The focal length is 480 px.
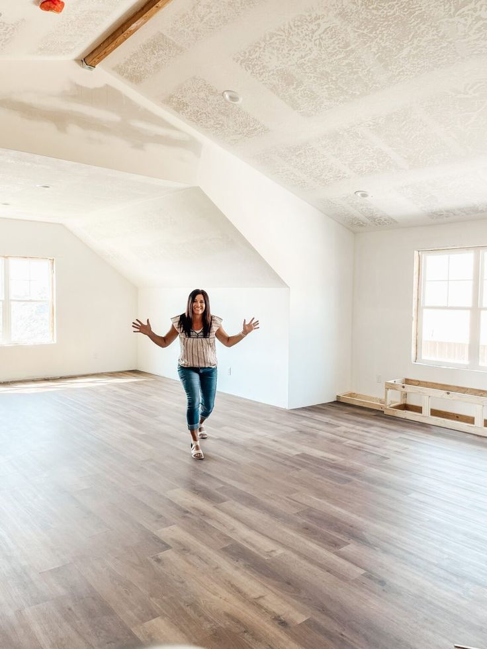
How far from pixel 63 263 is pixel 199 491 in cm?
608

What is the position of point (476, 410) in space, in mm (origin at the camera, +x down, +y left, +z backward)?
(936, -2538, -5234)

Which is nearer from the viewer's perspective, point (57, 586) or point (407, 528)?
point (57, 586)

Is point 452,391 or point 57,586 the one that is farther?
point 452,391

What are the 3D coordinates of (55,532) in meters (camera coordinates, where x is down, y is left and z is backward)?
(1.29, 1.16, -2.97)

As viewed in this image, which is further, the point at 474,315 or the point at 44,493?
the point at 474,315

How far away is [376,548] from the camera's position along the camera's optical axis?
282cm

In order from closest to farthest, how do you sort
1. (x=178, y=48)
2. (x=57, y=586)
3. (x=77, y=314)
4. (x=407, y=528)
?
(x=57, y=586) → (x=407, y=528) → (x=178, y=48) → (x=77, y=314)

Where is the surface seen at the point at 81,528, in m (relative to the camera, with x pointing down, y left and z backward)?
(1.28, 1.02, -3.03)

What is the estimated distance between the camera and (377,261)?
21.7ft

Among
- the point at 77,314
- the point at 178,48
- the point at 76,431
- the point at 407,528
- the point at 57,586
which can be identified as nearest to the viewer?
the point at 57,586

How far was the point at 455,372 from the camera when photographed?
5.82m

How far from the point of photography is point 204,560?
2672 mm

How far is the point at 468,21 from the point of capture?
2.96 metres

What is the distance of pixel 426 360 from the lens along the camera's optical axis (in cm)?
624

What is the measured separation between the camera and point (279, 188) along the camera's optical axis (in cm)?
582

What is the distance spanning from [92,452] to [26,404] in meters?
2.42

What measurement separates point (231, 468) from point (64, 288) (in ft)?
18.5

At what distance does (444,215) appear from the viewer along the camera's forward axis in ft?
18.5

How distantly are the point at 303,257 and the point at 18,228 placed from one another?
486 centimetres

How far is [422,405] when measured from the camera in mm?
5762

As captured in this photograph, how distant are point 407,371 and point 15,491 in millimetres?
4761

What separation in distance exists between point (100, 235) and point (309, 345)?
3875mm
